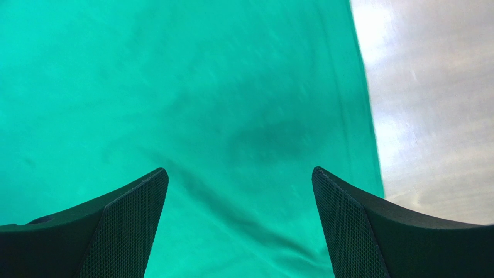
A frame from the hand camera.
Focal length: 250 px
The gripper needs to line up with the cloth at pixel 203,104; what side-to-side move does that take? 3.5 cm left
How far must the end effector move forward until its tips are level with the cloth at pixel 203,104? approx. 9.3 cm
